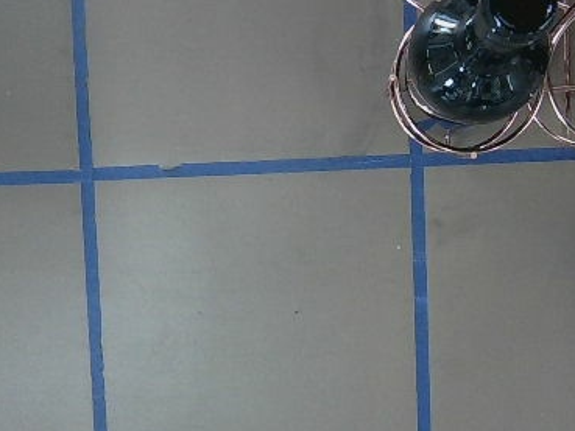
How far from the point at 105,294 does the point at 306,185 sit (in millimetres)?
171

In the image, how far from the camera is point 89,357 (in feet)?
1.84

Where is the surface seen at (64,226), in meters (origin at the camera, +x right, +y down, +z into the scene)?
(-0.165, 0.008, 0.553)

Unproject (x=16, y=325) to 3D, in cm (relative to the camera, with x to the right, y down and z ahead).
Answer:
(-20.3, 8.3, 56.5)

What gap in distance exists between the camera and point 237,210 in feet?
1.76

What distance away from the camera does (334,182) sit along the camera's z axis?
527 millimetres

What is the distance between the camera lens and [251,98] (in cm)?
52.8

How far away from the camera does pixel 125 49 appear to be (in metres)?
0.53

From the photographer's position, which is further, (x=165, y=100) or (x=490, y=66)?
(x=165, y=100)

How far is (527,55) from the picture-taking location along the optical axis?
13.13 inches

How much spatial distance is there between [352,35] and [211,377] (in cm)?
27.5

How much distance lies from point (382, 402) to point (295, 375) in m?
0.07

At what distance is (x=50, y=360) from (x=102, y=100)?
20.0 centimetres

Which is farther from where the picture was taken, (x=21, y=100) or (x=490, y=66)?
(x=21, y=100)

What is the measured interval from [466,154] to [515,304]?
132 millimetres

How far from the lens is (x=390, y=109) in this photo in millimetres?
518

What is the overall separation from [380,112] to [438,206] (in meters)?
0.08

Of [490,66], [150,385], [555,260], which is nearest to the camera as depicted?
[490,66]

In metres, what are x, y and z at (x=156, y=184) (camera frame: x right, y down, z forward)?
(-0.096, -0.023, 0.542)

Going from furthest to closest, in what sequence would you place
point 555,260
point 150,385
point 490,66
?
point 150,385 → point 555,260 → point 490,66

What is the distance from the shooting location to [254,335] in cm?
54.5

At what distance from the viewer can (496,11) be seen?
10.26 inches
